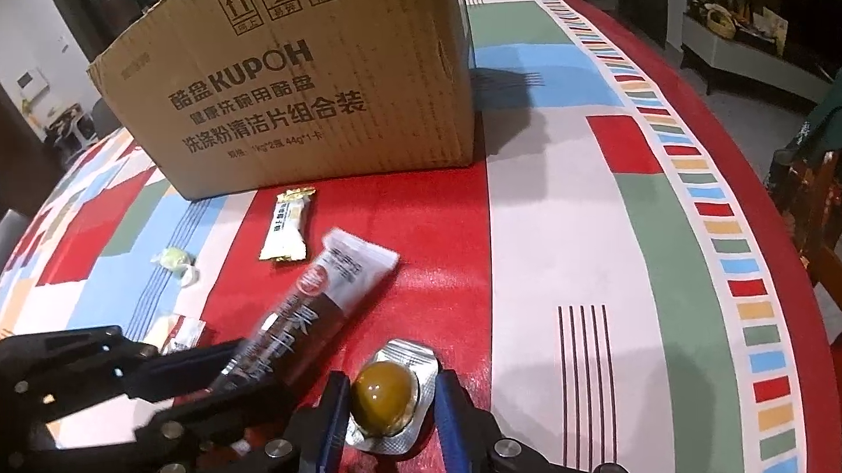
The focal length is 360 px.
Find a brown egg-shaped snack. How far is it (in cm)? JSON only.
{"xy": [384, 391], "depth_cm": 11.7}
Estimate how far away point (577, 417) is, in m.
0.108
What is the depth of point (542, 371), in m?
0.122
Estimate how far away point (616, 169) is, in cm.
16.3
